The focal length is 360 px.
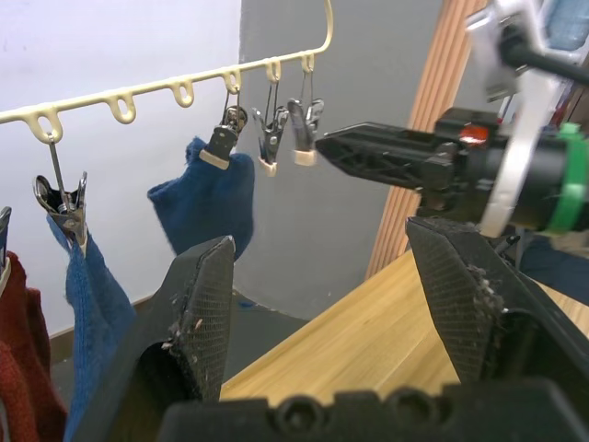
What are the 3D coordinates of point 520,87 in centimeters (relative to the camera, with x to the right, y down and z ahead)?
(10.0, -5.9, 15.9)

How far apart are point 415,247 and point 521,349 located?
43 mm

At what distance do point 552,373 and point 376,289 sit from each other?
0.452 meters

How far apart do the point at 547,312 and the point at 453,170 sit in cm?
12.5

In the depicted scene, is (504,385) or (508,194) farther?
(508,194)

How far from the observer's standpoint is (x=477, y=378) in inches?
2.74

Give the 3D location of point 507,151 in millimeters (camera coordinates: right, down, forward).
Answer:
(100, -32, 169)

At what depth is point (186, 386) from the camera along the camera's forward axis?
67 mm

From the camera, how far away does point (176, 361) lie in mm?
63

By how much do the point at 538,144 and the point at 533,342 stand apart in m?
0.141

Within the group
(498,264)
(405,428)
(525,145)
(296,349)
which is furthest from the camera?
(296,349)

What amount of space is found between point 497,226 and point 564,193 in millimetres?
31

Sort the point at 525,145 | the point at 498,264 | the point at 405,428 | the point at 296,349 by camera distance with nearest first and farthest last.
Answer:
1. the point at 405,428
2. the point at 498,264
3. the point at 525,145
4. the point at 296,349

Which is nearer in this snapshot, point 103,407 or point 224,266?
point 103,407

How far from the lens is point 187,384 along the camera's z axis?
6.6cm

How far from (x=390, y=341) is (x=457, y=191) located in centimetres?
29.3

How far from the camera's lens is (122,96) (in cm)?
17.8

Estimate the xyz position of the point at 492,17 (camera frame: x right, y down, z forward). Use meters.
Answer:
(0.081, -0.083, 0.148)

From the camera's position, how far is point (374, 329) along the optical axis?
0.437 meters

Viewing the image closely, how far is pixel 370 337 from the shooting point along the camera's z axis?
0.423 meters

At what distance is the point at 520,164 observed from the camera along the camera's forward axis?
16.6cm

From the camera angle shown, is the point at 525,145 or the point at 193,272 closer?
the point at 193,272

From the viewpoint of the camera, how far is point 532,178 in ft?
0.548
